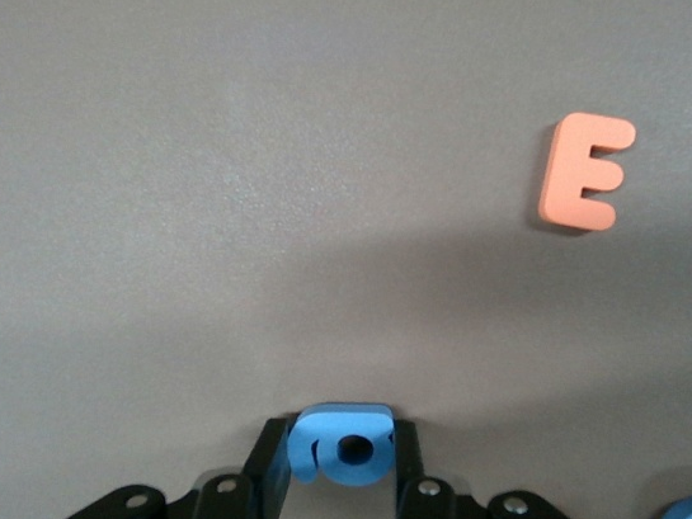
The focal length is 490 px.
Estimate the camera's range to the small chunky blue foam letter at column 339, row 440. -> I'd estimate 15.0 cm.
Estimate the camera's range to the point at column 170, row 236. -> I'd estimate 16.2 cm.
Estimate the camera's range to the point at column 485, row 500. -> I'd estimate 15.2 cm.
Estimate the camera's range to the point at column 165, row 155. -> I'd estimate 16.1 cm.
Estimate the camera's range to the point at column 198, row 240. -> I'd estimate 16.1 cm.
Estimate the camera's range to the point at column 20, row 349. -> I'd estimate 17.1 cm.
